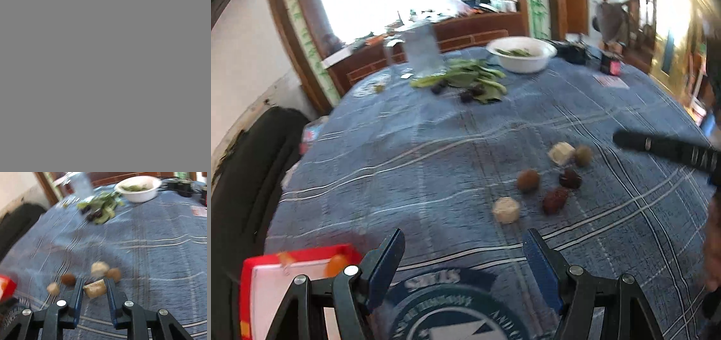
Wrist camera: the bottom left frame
**Question:** Which of the two, the spot at pixel (45, 215) or the pale fruit chunk at pixel (95, 289), is further from the camera? Answer in a sentence.
**Answer:** Of the spot at pixel (45, 215) and the pale fruit chunk at pixel (95, 289), the one farther from the camera is the spot at pixel (45, 215).

**Question:** Is the spot at pixel (27, 256) farther from the camera than the spot at pixel (107, 273)? Answer yes or no.
**Answer:** Yes

**Question:** Give the depth of the spot at pixel (109, 200) relative to the camera. Answer in a sentence.
**Answer:** Looking through the camera, the spot at pixel (109, 200) is about 36.4 centimeters away.

**Question:** What is the depth value of the spot at pixel (190, 249)? Answer in a sentence.
**Answer:** The camera's distance to the spot at pixel (190, 249) comes out to 16.0 centimeters.

**Question:** Say which is more distant from the camera: the spot at pixel (34, 189) or the spot at pixel (184, 194). Answer in a sentence.
**Answer:** Of the pair the spot at pixel (34, 189) and the spot at pixel (184, 194), the one farther out is the spot at pixel (34, 189).

